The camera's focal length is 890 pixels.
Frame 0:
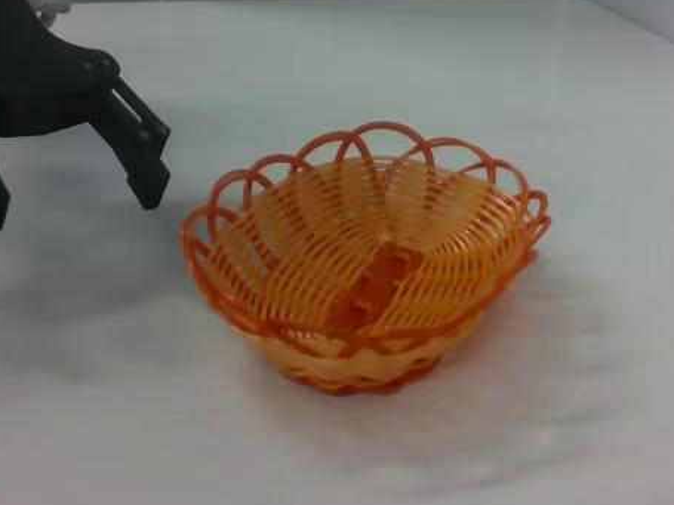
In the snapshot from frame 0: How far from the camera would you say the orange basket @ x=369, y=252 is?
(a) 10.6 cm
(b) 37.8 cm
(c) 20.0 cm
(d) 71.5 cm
b
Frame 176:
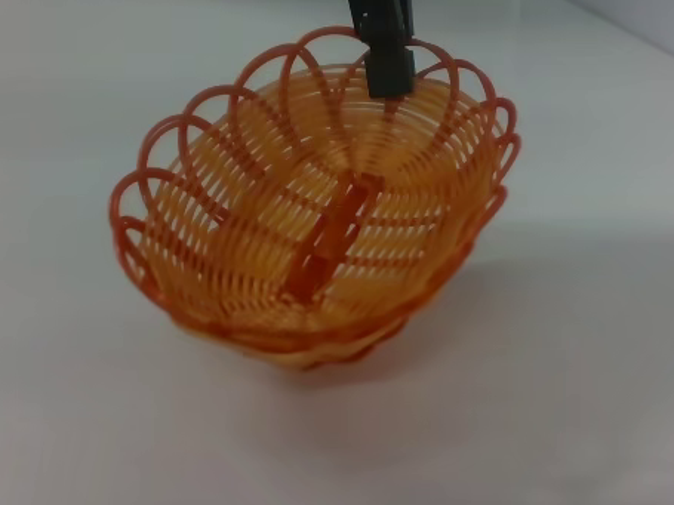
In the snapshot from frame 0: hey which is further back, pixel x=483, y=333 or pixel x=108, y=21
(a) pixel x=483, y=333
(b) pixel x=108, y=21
b
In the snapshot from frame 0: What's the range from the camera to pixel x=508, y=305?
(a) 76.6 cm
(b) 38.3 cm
b
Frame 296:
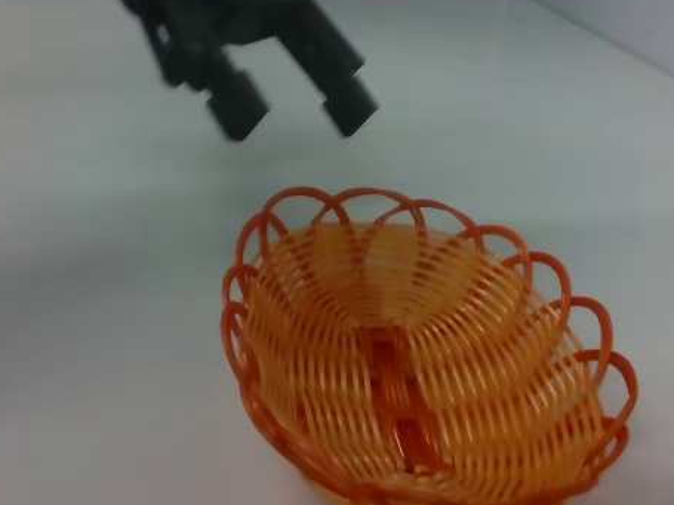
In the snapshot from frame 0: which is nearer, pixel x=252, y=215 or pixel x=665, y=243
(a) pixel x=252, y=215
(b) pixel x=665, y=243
a
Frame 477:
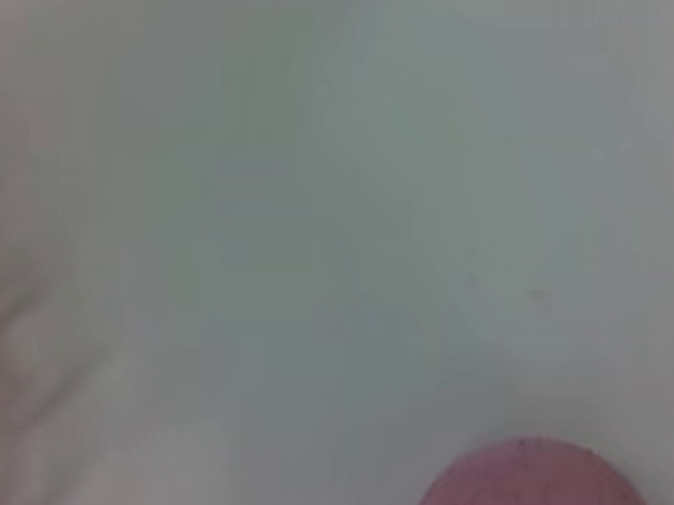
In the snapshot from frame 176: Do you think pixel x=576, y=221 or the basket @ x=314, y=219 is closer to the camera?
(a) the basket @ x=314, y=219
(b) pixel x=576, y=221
a
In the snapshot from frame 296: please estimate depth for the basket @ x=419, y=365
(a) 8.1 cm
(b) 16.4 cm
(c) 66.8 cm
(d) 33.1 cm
d
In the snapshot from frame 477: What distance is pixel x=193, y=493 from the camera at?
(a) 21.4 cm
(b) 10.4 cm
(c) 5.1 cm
a
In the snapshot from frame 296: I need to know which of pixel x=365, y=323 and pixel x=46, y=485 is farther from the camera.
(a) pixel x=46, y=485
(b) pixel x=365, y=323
b
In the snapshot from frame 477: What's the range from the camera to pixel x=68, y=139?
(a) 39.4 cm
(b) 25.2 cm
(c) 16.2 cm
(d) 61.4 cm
b
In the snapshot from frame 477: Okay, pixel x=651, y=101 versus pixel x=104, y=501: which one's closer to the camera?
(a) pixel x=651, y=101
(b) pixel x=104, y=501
b
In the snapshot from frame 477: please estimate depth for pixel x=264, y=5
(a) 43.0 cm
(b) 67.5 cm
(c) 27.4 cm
c
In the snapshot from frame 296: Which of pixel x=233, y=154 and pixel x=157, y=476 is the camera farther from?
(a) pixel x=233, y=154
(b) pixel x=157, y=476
a
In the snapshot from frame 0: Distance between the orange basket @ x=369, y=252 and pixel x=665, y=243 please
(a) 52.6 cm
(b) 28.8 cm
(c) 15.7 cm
c
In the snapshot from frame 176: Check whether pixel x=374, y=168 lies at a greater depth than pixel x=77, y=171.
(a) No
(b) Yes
a
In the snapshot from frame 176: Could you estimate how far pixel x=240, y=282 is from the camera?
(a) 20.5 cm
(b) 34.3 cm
b
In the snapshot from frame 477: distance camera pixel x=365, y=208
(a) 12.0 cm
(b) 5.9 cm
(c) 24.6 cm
c
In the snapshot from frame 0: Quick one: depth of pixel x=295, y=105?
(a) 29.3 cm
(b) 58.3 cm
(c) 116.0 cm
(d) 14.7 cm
b
